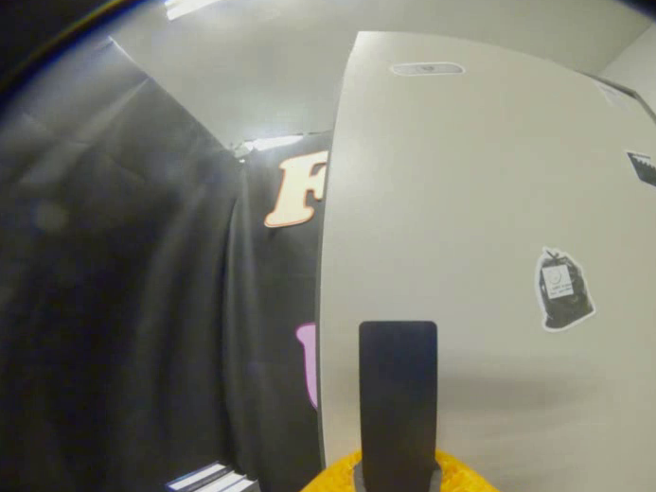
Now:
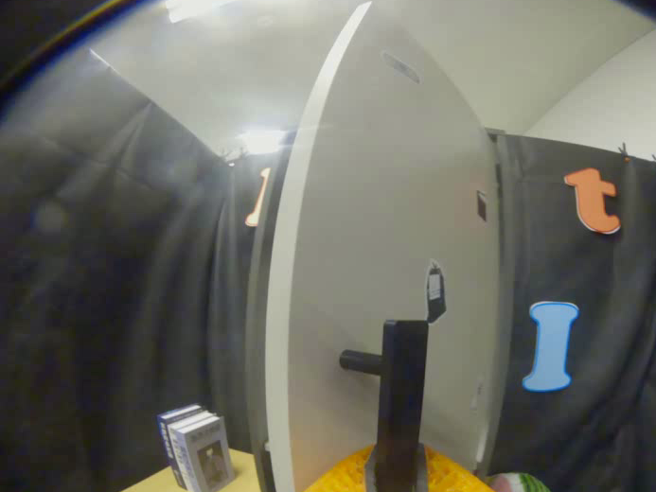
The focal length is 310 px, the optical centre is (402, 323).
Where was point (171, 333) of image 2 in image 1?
[178, 365]
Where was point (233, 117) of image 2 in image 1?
[235, 125]
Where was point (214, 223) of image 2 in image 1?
[224, 227]
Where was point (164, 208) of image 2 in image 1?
[161, 207]
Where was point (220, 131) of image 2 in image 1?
[222, 141]
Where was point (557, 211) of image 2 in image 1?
hidden
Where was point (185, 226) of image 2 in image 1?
[188, 230]
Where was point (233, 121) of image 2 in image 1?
[235, 130]
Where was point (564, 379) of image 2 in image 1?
out of view
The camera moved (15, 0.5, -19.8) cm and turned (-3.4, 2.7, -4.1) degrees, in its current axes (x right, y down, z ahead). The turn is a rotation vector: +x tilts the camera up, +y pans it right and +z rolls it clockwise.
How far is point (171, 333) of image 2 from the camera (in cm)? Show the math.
In image 1: (178, 365)
Lens distortion: too large to triangulate
Depth by eye ~ 80.0 cm
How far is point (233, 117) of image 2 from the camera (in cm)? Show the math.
In image 1: (235, 125)
Lens distortion: too large to triangulate
Depth by eye ~ 159.2 cm
